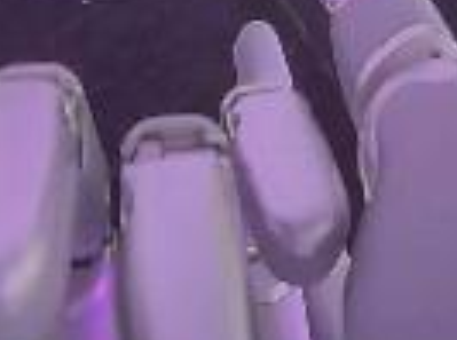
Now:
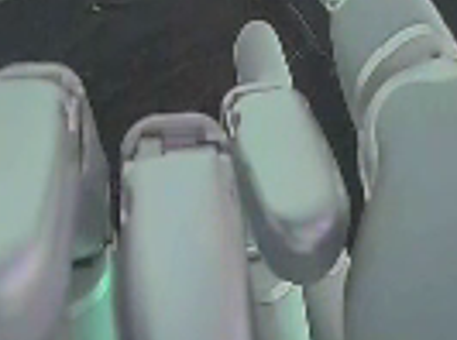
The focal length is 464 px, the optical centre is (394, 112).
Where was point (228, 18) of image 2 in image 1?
[220, 14]
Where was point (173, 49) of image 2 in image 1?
[163, 44]
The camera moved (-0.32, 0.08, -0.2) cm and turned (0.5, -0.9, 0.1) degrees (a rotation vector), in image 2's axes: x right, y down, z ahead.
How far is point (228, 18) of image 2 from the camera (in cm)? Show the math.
Same point in image 1: (220, 14)
Lens distortion: too large to triangulate
Depth by eye ~ 93.3 cm
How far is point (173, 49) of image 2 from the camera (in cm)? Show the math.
Same point in image 1: (163, 44)
Lens distortion: too large to triangulate
Depth by eye ~ 83.9 cm
